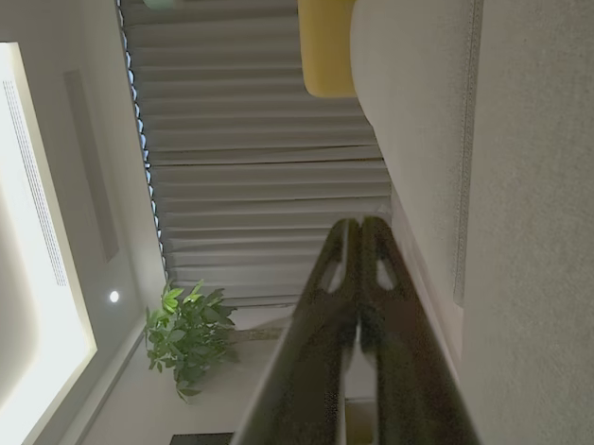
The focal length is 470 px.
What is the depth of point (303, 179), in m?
3.879
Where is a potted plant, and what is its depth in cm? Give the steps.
Pixel: (189, 338)
Opposite edges: (147, 344), (232, 339)
Apparent size = √((232 - 147)² + (344 - 339)²) = 85 px
Actual size ≈ 60.0 cm
Distance from the camera = focal length × actual size / apparent size = 470 × 60.0 / 85 = 331.8 cm
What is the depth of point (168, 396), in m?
3.250
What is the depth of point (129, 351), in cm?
373.6
